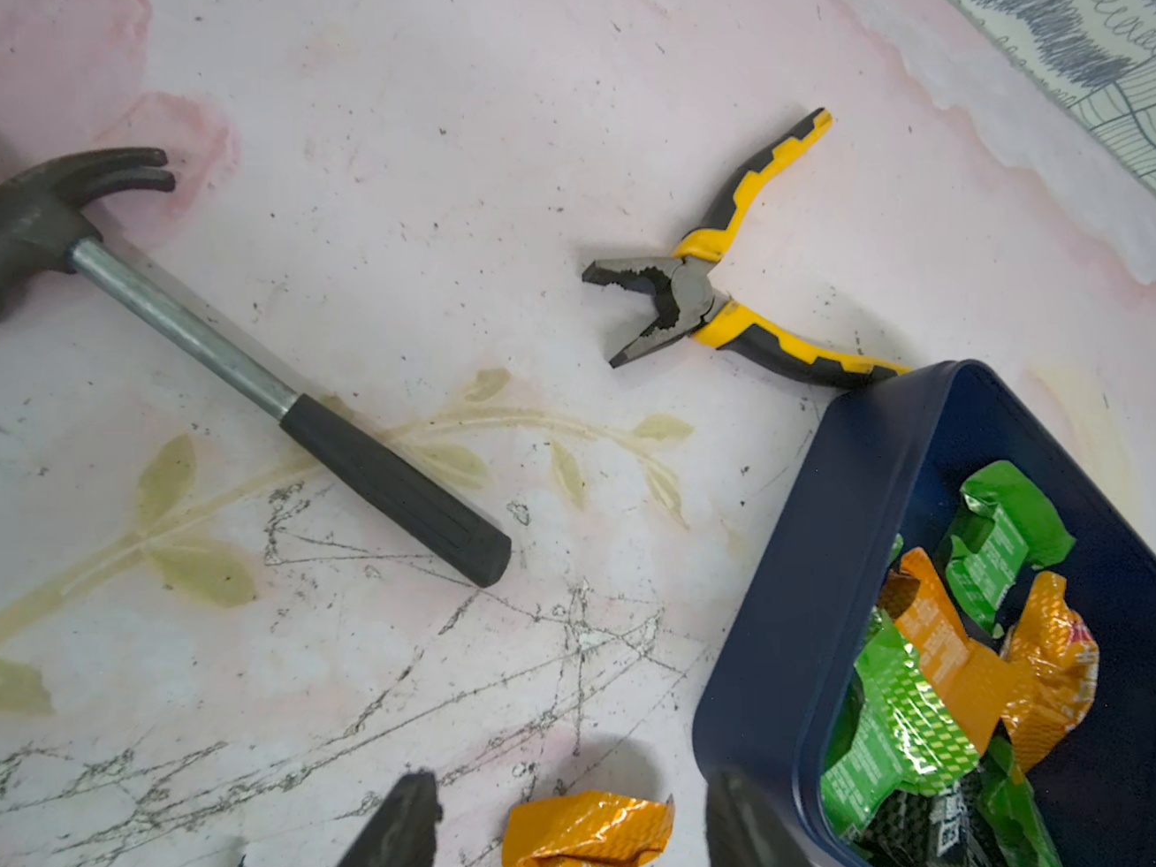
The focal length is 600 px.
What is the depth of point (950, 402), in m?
0.27
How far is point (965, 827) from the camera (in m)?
0.22
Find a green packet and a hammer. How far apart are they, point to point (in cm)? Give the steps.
Green packet: at (1005, 533), depth ≈ 29.0 cm
Hammer: at (33, 231), depth ≈ 15.4 cm
Difference across the image ≈ 36.2 cm
Depth difference = 29.0 - 15.4 = 13.6 cm
Distance = √(difference across the image² + depth difference²) = √(36.2² + 13.6²) = 38.7 cm
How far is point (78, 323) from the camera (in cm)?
16.8
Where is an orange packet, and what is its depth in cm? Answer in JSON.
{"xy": [1046, 647], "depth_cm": 29.0}
